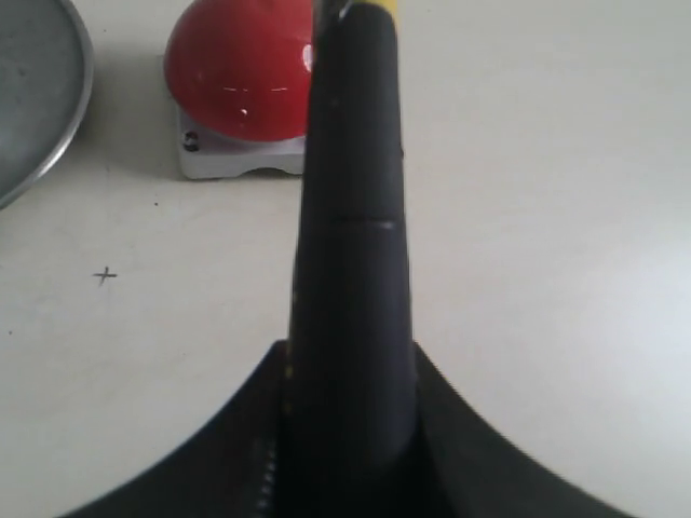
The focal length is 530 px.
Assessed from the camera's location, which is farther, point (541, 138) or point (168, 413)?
point (541, 138)

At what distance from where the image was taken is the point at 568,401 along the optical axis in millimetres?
269

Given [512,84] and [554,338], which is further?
[512,84]

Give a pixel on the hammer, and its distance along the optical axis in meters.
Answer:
[352, 161], 0.092 meters

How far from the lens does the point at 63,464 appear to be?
0.214 m

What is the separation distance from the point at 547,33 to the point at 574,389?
25.0 centimetres

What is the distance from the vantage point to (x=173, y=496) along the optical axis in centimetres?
6.1

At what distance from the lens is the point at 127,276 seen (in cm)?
25.0

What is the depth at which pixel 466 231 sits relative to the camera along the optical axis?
0.982 feet

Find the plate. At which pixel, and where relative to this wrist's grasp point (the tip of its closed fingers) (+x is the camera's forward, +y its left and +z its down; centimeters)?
(37,98), offset (15.3, 15.7, -10.1)

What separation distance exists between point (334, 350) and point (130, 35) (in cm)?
29.3

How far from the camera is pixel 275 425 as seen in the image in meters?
0.079

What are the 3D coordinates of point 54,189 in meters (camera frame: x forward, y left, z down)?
(0.261, 0.141, -0.022)

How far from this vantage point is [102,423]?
0.223 m

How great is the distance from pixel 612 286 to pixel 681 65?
0.208m

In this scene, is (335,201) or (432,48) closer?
(335,201)

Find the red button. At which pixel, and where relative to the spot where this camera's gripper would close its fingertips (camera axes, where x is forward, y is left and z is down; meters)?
[243,64], offset (0.116, 0.046, -0.107)

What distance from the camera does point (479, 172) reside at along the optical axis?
12.57 inches

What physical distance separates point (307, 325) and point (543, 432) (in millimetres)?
220

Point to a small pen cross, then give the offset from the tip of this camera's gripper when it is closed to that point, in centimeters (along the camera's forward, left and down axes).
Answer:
[105,274], offset (12.9, 11.2, -1.3)

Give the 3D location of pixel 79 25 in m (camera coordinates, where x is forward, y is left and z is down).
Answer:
(0.284, 0.139, -0.111)
